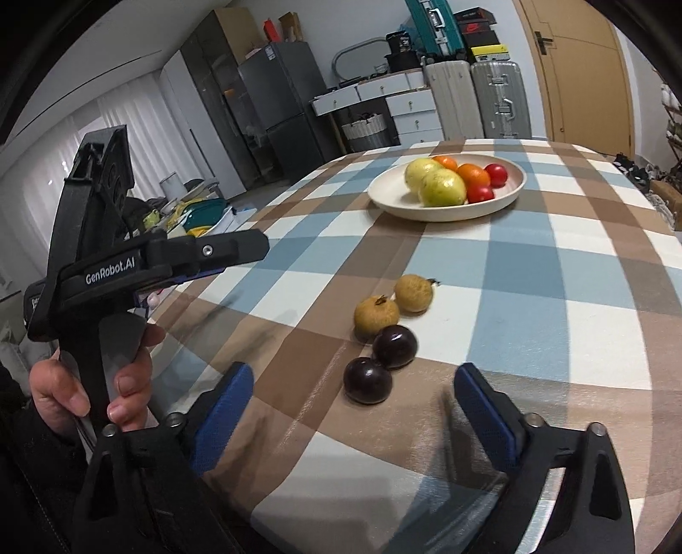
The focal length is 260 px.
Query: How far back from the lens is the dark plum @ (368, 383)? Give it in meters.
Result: About 0.145 m from the camera.
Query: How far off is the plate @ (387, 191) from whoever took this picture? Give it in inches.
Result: About 14.4 in.
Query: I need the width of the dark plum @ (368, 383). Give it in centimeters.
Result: 3.1 cm or so.
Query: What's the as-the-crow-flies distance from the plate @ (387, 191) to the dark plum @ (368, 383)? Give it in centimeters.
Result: I'd say 30.4 cm.
